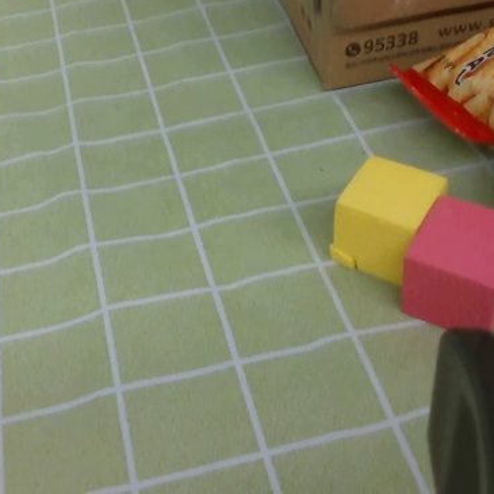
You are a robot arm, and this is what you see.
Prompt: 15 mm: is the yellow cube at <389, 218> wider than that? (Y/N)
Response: Y

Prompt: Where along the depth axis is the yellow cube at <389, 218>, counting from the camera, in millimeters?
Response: About 333 mm.

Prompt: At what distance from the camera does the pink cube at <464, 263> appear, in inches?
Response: The depth is 12.2 in.

